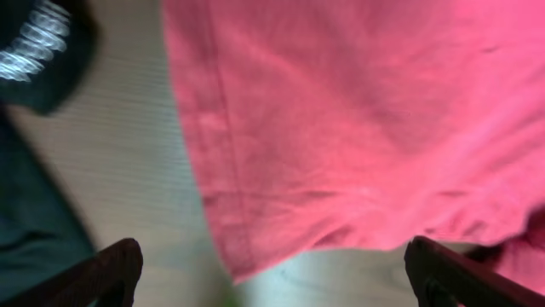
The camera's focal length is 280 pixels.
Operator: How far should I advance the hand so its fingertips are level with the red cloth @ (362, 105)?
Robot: Estimated 106 millimetres.
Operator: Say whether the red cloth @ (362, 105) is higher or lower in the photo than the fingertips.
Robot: In the photo, the red cloth @ (362, 105) appears higher than the fingertips.
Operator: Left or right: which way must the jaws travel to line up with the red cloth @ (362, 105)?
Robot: That's right.
